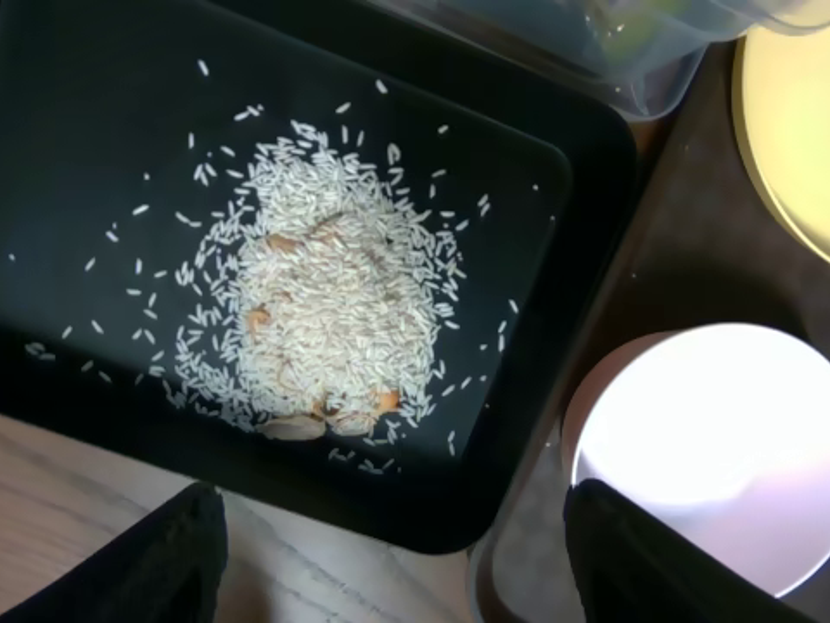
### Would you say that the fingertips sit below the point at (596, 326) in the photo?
yes

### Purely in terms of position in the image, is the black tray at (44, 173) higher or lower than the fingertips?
higher

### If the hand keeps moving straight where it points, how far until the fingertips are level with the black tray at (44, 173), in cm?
~16.6 centimetres

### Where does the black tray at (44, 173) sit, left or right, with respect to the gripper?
left

